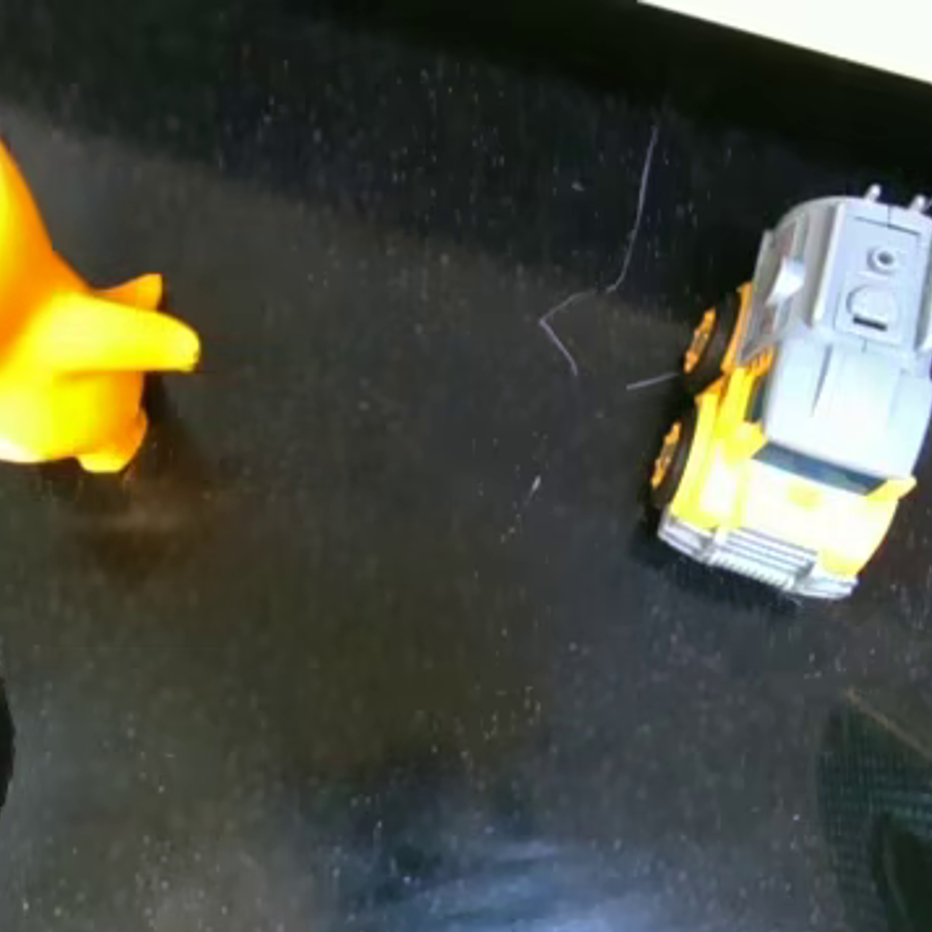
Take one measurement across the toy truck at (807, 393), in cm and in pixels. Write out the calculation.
True size ≈ 11.3 cm
Endpoints: (752, 577), (869, 188)
Size in the image = √((869 - 752)² + (577 - 188)²) = 406 px
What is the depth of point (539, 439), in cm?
28.4
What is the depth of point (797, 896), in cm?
23.7
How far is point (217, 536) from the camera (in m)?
0.277
